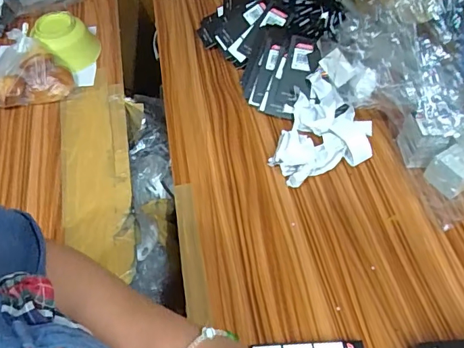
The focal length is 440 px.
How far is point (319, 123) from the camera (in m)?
0.612
